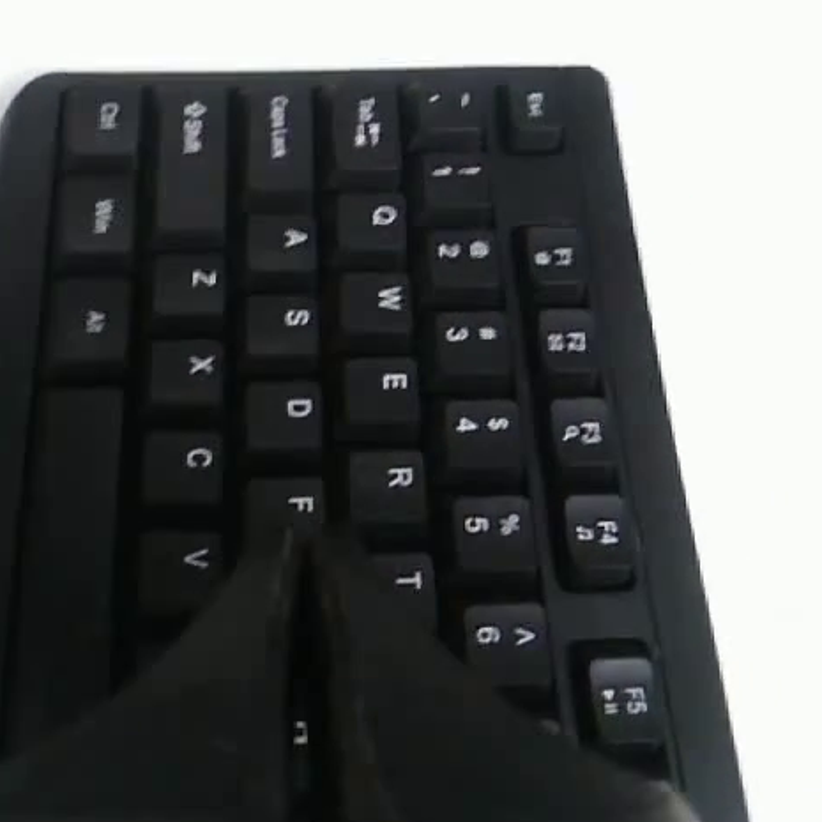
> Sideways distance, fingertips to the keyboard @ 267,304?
left 6 mm
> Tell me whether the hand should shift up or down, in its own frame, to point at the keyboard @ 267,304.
up
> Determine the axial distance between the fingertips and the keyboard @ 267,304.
70 mm
